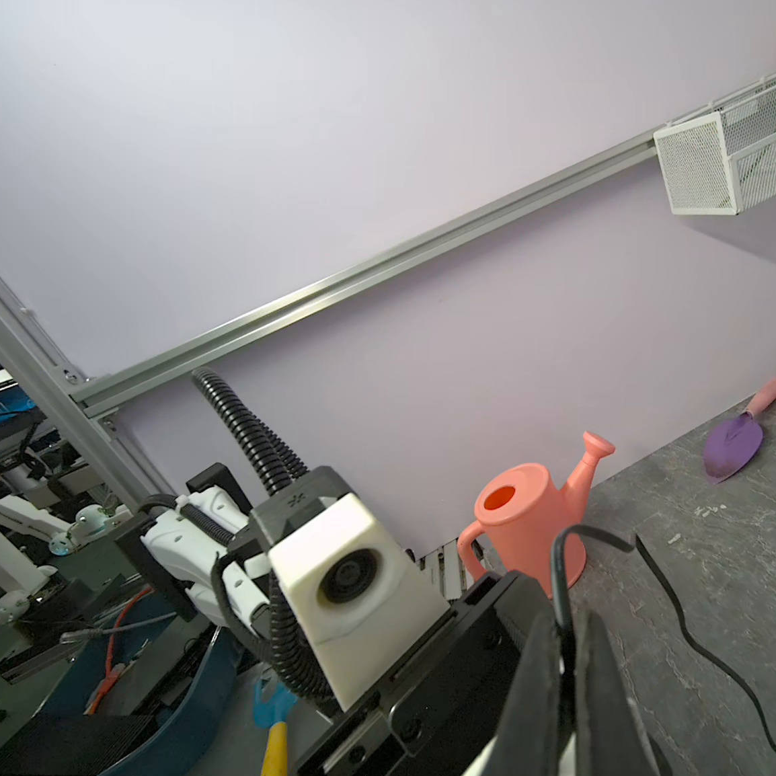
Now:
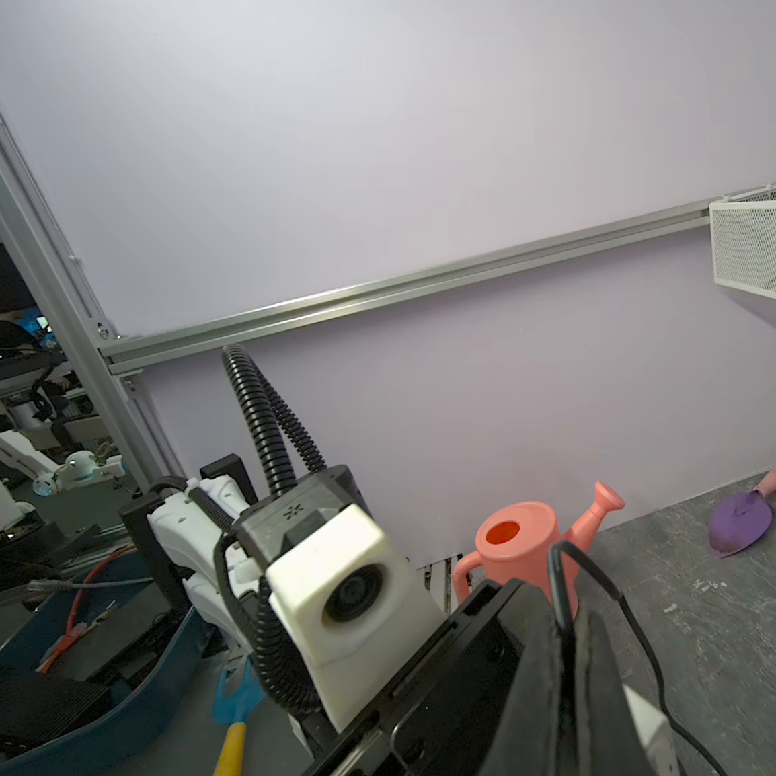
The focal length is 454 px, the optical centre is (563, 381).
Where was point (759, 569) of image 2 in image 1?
[756, 486]
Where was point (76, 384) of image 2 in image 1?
[59, 435]
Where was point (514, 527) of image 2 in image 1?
[510, 491]
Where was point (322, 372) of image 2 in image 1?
[297, 378]
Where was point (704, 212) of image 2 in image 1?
[650, 143]
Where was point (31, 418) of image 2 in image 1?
[26, 479]
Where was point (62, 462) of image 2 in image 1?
[73, 520]
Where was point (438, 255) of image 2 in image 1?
[388, 239]
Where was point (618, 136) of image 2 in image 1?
[549, 81]
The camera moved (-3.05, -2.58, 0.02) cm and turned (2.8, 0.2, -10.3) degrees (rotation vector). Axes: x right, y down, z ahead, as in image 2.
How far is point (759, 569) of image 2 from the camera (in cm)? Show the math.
In image 1: (756, 486)
Lens distortion: small, but non-square pixels can throw off triangulation
Depth by eye ≈ 53.9 cm
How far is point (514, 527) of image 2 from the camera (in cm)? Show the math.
In image 1: (510, 491)
Lens distortion: small, but non-square pixels can throw off triangulation
Depth by eye ≈ 53.0 cm
